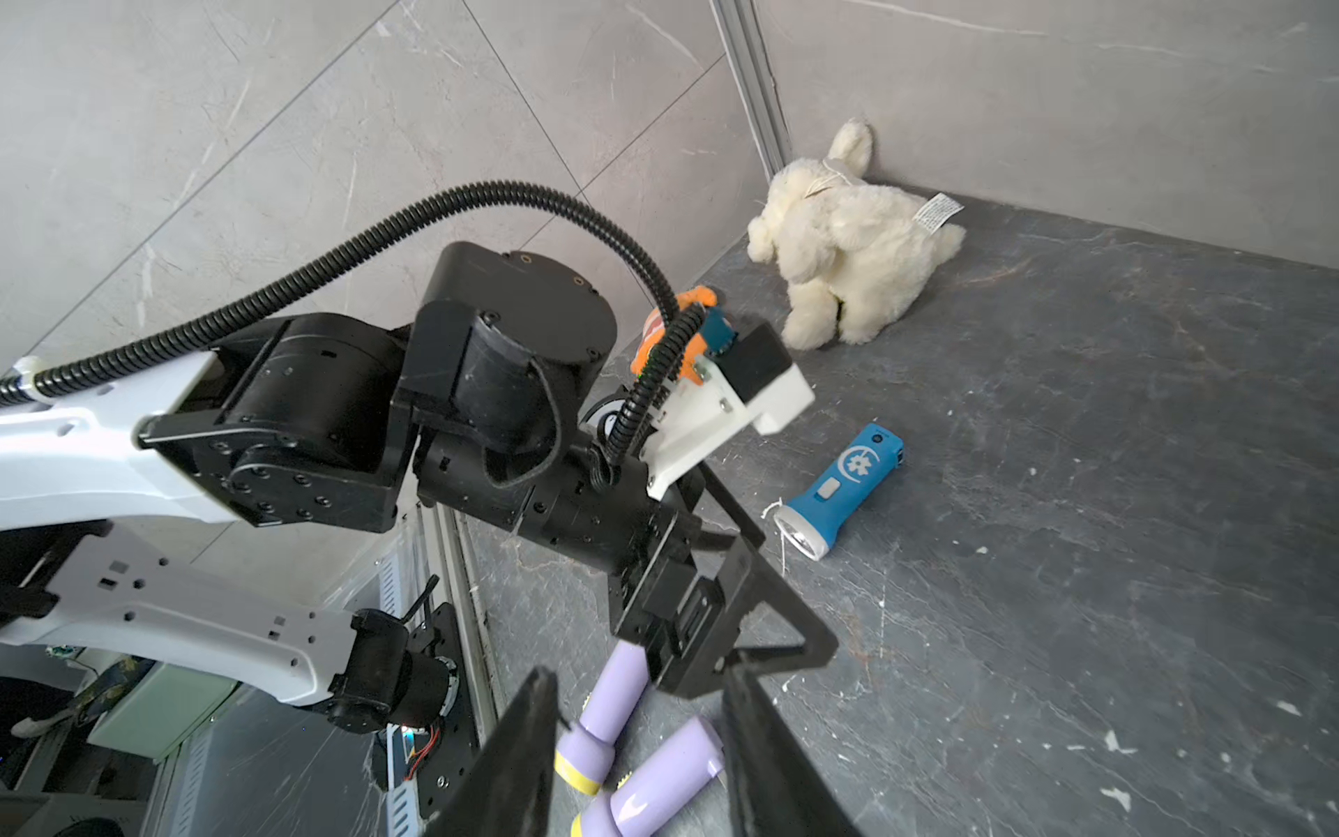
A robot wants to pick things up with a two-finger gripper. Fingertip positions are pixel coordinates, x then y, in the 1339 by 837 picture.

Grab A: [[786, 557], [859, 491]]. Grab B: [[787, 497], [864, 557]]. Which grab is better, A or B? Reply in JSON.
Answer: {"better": "B", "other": "finger_hits_object"}

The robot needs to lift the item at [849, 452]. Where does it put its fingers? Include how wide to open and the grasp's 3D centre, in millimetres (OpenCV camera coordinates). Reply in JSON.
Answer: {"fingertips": [[811, 476], [895, 509]], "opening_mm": 72, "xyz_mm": [173, 57, 394]}

